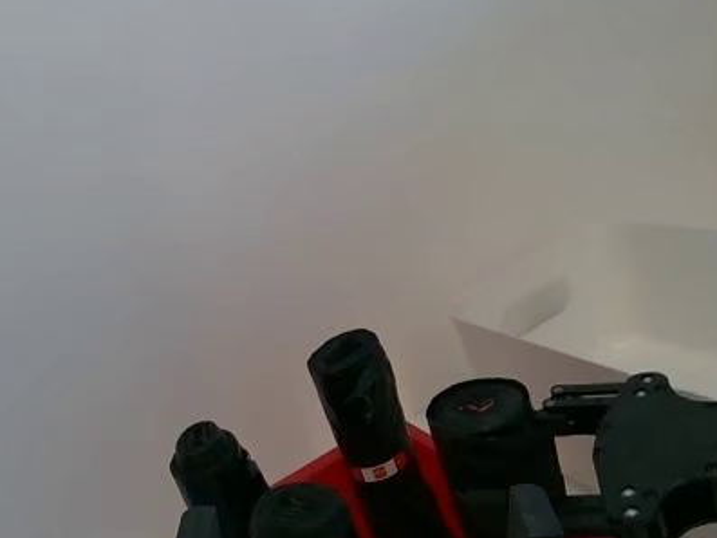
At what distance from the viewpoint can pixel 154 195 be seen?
485mm

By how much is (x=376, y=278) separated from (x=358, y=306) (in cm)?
2.7

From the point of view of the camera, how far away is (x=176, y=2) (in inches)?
18.68

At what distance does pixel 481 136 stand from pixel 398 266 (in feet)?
0.448

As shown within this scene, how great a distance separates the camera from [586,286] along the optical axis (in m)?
0.612

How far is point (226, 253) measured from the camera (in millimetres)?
519

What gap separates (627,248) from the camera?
60.3 cm

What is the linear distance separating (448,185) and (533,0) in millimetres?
181

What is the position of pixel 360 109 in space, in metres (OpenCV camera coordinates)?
(0.001, -0.124, 0.558)

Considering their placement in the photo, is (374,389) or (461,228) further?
(461,228)

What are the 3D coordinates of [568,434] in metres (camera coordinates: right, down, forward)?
(0.096, 0.076, 0.328)

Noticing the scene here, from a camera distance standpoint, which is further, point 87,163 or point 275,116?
point 275,116

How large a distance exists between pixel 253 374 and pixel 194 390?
4.8 centimetres

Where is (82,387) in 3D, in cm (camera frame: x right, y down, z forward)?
(-18.9, 8.1, 47.8)

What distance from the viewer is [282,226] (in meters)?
0.539

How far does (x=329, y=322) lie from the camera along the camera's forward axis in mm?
574

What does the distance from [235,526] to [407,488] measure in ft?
0.368

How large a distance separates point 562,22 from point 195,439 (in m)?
0.504

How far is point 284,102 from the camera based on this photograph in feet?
1.722

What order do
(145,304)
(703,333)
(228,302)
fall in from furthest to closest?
1. (703,333)
2. (228,302)
3. (145,304)

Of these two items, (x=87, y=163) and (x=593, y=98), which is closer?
(x=87, y=163)

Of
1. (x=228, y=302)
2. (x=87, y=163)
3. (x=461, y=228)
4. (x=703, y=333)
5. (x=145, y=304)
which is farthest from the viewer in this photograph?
(x=461, y=228)

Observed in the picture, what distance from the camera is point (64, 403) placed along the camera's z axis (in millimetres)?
474
